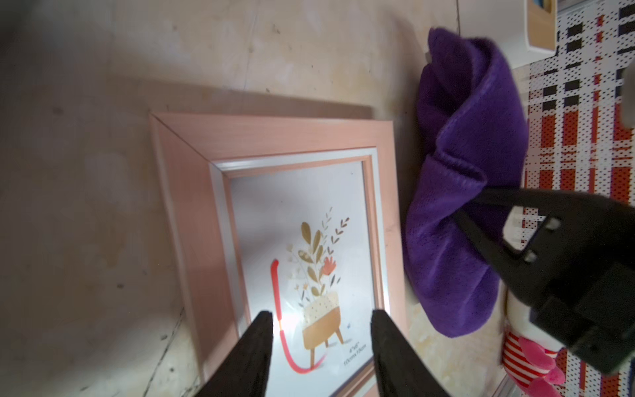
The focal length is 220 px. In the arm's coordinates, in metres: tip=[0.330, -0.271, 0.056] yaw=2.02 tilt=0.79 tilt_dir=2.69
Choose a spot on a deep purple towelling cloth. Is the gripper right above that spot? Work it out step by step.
Deep purple towelling cloth: at (470, 116)
Going straight down, the gripper lands at: (278, 293)
Gap right in the picture ≈ 0.107 m
Gap up in the picture ≈ 0.097 m
Picture right, in the arm's axes = (cos(yaw), sin(yaw)) = (cos(2.02), sin(2.02)) = (-0.434, 0.901)
Picture up, in the arm's axes = (-sin(yaw), cos(yaw)) = (-0.901, -0.434)
Move = gap right * picture right + gap up * picture up = 0.107 * (-0.434, 0.901) + 0.097 * (-0.901, -0.434) = (-0.134, 0.054) m
New position = tip + move = (0.330, -0.271) + (-0.134, 0.054) = (0.196, -0.217) m
Distance to move = sqrt((-0.134)^2 + 0.054^2) = 0.144 m
Lined up (within 0.02 m)? 0.144 >= 0.02, so no
